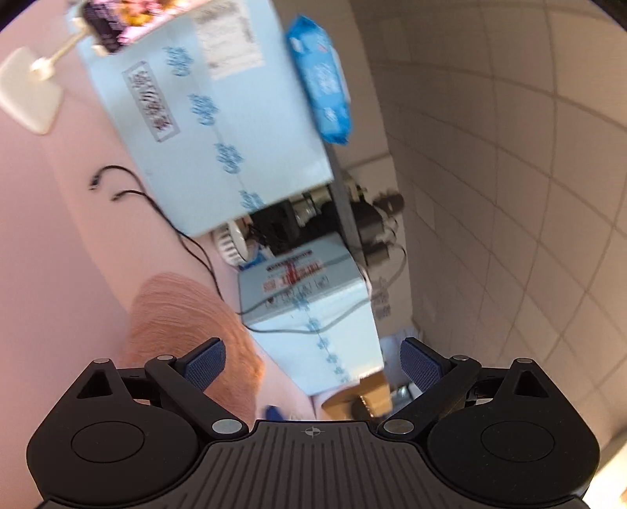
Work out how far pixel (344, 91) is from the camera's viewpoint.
1.1 ft.
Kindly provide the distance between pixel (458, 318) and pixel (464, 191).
6.6 ft.
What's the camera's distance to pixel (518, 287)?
7.5 ft.
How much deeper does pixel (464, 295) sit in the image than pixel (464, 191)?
2.7 ft.
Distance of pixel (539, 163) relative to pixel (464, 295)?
7.5 ft.
